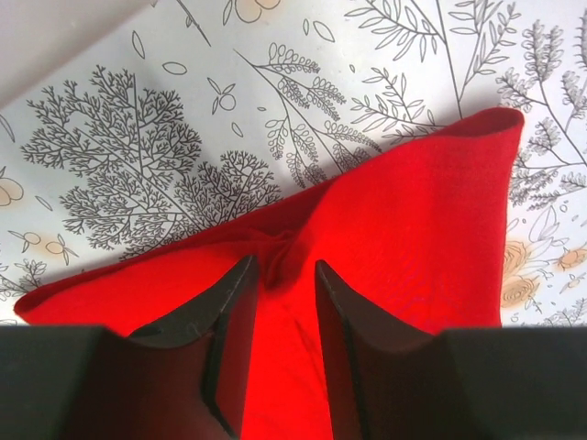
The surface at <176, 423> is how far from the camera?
From where the picture was taken, the surface at <176, 423> is about 0.055 metres away.
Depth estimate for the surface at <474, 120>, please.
Measured from the camera, the surface at <474, 120> is 0.144 metres away.
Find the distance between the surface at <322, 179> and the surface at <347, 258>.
A string stretched from the surface at <322, 179> to the surface at <347, 258> would measure 0.044 metres.
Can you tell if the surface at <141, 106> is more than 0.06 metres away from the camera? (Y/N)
Y
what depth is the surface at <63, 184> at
The camera's distance to the surface at <63, 184> comes out to 0.134 metres.
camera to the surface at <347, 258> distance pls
Measured from the camera, the surface at <347, 258> is 0.174 metres away.
